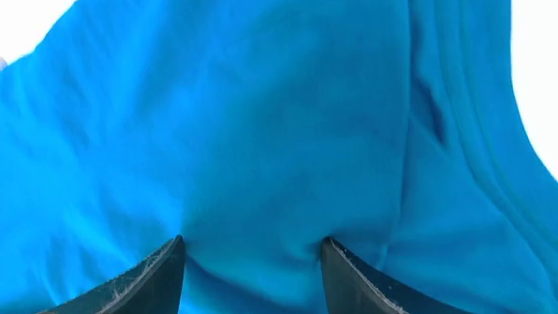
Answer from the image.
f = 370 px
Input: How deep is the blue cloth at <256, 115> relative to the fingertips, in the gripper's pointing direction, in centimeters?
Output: 3.5 centimeters
